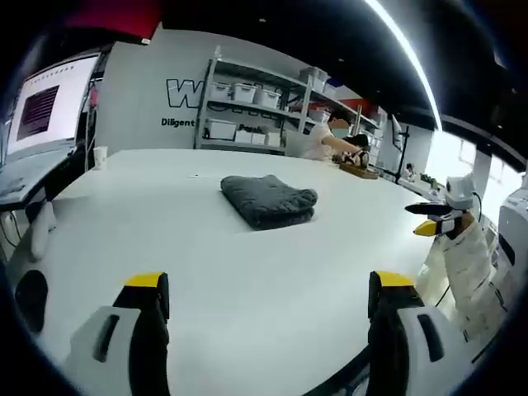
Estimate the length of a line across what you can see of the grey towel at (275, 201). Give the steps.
True size ~ 19.0 cm
Endpoints: (231, 202), (316, 201)
Apparent size = sqrt((316 - 231)**2 + (202 - 201)**2) = 85 px
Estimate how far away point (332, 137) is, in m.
1.46
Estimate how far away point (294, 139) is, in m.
1.80
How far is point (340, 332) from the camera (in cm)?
14.1
